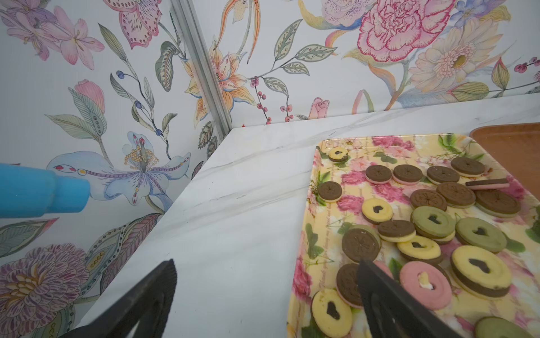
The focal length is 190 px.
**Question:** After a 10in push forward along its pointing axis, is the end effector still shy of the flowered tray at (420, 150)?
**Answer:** no

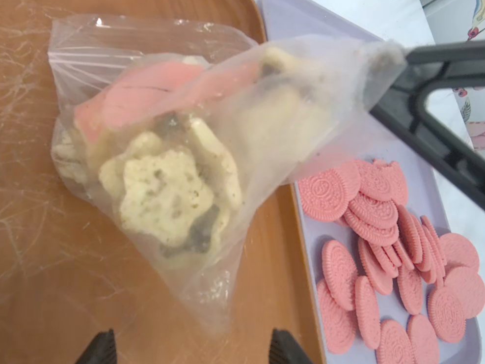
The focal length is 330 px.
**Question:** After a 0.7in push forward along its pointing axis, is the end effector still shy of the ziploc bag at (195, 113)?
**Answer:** yes

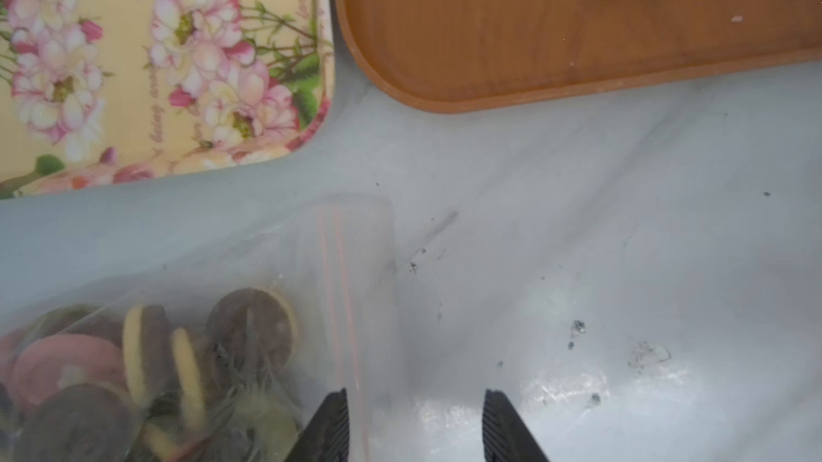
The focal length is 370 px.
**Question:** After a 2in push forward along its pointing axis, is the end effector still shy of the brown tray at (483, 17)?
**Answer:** yes

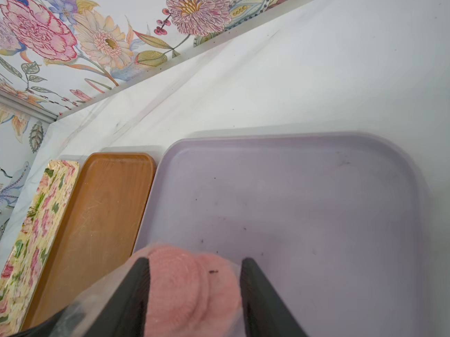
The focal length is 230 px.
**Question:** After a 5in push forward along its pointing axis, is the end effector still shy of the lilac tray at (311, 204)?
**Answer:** no

